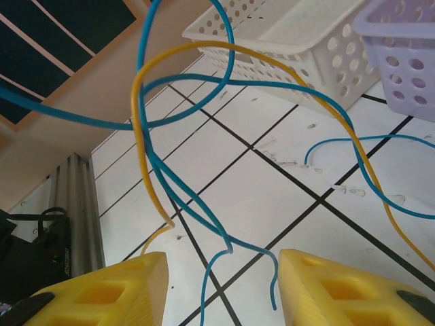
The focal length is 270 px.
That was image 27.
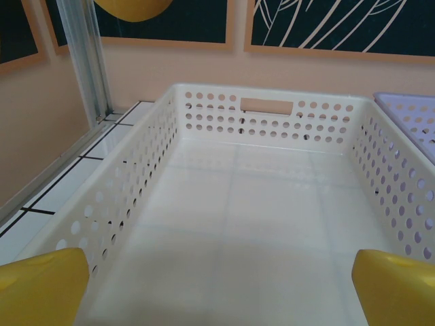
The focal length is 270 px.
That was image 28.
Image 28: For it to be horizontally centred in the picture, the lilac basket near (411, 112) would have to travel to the left.
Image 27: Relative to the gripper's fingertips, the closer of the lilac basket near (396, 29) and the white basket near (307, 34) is the lilac basket.
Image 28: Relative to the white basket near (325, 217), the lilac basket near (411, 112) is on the right in the image.
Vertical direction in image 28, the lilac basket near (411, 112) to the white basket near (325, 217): down.
